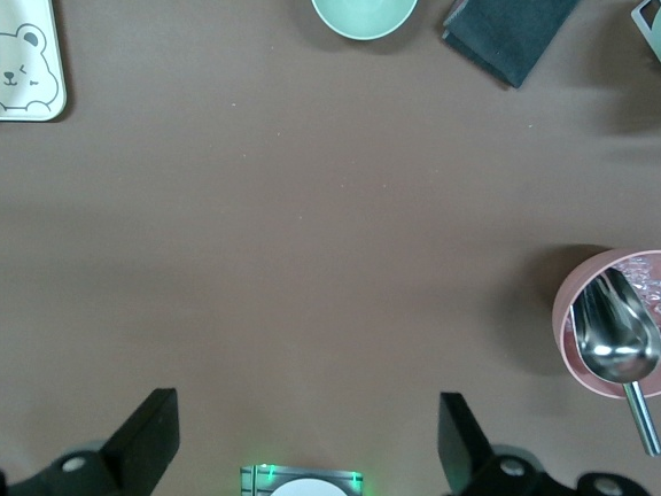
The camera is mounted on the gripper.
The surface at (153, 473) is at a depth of 133 mm.
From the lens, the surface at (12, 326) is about 658 mm away.
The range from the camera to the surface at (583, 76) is 530 mm.
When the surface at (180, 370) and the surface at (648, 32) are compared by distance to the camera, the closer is the surface at (648, 32).
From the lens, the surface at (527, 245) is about 596 mm away.
